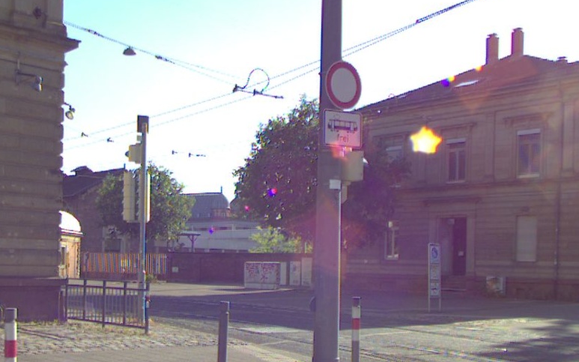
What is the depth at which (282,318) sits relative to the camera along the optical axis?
1899 cm

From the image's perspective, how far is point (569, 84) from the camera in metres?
37.3

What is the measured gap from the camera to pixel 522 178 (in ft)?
124

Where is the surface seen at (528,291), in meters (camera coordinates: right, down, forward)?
(10.86, 5.04, 37.26)

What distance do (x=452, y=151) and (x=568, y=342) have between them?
2612 cm

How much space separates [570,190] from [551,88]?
4653mm

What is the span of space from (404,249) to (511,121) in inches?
316

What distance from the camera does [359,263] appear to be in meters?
43.5

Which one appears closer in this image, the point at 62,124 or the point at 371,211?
the point at 62,124

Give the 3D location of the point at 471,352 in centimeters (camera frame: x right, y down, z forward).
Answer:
(293, 275, 1289)

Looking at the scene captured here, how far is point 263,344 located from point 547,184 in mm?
27255

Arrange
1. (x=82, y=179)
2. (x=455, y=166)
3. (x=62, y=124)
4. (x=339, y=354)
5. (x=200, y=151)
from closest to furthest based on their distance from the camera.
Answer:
(x=339, y=354) → (x=62, y=124) → (x=200, y=151) → (x=455, y=166) → (x=82, y=179)

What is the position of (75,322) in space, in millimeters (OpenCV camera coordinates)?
(-4502, 2857, 15079)

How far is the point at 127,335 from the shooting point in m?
12.8

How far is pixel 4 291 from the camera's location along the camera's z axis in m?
14.3

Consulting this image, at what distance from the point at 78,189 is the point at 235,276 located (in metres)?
30.1

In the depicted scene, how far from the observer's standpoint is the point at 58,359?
929cm

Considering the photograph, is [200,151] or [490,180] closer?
[200,151]

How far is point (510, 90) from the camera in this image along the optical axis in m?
38.9

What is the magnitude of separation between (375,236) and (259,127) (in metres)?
7.87

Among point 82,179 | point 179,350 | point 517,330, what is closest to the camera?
point 179,350

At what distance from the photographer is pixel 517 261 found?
37.9 meters
